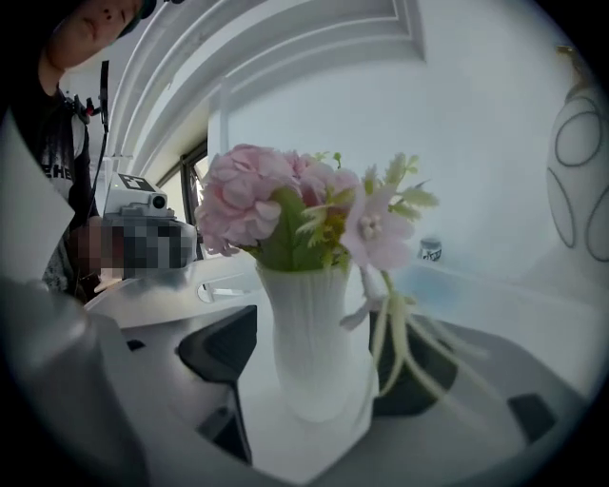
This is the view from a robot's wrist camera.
<question>what depth is the point at (438, 229) at</question>
<answer>36.4 cm.</answer>
<question>Depth-wise, the point at (210, 155) or the point at (324, 121): which comes first?</question>
<answer>The point at (324, 121).</answer>
<question>Quick one: depth of the point at (274, 126)?</question>
<answer>48.6 cm.</answer>
<question>how far is the point at (324, 121) from the point at (438, 229) in real life</question>
<answer>52.8 cm.</answer>
<question>How far is the point at (303, 117) from me, looking through this camera?</question>
<answer>43.9 cm.</answer>
<question>What distance is the point at (344, 118) from the camera at?</question>
<answer>39.3 cm.</answer>
<question>Judge whether the point at (199, 145) lies more than 170 cm away from the camera.</question>
<answer>No.</answer>
